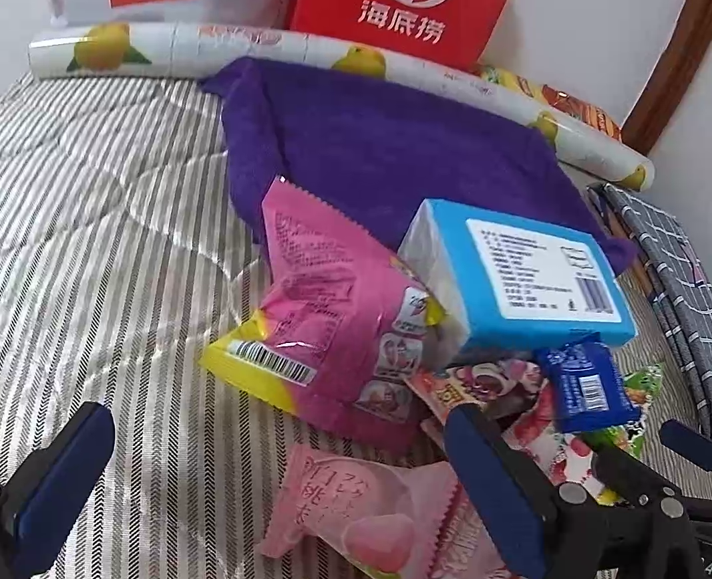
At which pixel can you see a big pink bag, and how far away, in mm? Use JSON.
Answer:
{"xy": [334, 322], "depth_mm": 167}

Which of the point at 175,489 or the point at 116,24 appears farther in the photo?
the point at 116,24

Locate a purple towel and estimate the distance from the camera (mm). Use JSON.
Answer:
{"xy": [395, 148], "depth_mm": 355}

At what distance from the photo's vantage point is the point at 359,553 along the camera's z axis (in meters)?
0.12

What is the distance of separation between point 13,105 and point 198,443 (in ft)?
1.14

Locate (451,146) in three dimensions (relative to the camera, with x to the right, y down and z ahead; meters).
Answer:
(0.102, -0.145, 0.396)

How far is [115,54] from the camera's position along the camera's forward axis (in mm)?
280

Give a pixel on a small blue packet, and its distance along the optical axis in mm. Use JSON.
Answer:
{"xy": [588, 382], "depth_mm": 179}

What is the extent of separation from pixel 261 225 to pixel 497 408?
5.80 inches

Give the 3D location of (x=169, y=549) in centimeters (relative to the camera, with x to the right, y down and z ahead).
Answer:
(-7.0, 10.7, 12.9)

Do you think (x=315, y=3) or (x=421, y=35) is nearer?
(x=315, y=3)

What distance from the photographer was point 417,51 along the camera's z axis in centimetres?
40.7

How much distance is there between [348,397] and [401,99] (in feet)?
1.04

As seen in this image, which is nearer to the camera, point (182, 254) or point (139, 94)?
point (182, 254)

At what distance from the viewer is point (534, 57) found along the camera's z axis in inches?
21.38

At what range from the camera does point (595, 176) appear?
1.766 feet

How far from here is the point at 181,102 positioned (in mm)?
314

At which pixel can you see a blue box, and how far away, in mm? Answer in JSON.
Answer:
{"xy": [521, 272], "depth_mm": 212}

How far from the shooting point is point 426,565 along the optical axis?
121mm

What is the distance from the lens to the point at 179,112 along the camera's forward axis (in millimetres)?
302

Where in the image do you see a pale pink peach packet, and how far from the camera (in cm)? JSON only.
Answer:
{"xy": [354, 516], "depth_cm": 13.6}

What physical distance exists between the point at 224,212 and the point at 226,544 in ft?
0.63

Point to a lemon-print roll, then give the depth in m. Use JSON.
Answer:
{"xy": [288, 51], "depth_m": 0.329}
